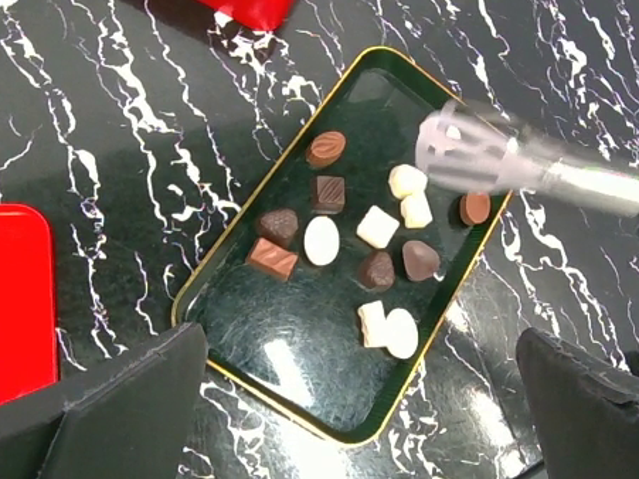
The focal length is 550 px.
camera-to-point 588,414 distance (centimetres):
10.4
closer to camera (point 2,245 vs point 122,48):
point 2,245
point 444,261 depth (from camera) (centimetres):
48.0
measured distance point 444,261 to point 122,48 (centimetres):
31.6
closer one (point 557,54, point 140,476):
point 140,476
distance camera to point 123,272 (centimetres):
41.8
